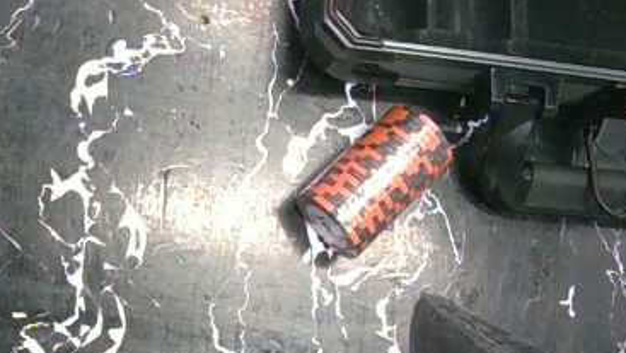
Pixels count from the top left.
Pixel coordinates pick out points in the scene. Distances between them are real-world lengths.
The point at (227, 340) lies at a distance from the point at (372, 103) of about 14.1 cm.
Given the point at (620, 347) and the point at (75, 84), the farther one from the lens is the point at (620, 347).
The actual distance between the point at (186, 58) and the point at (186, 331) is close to 13.4 cm.
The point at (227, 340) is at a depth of 34.4 cm.
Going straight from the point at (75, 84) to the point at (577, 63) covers 23.6 cm.
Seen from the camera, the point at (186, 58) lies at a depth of 36.5 cm.
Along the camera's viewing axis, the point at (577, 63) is 36.6 cm out.
